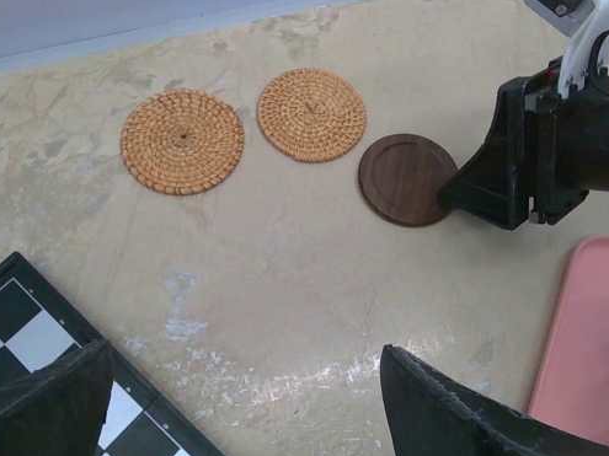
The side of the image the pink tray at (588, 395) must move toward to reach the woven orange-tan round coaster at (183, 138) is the left.
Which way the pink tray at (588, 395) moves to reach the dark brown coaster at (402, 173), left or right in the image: left.
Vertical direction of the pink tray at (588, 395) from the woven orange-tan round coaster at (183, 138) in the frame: down
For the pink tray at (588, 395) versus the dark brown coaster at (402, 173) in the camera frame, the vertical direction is down.
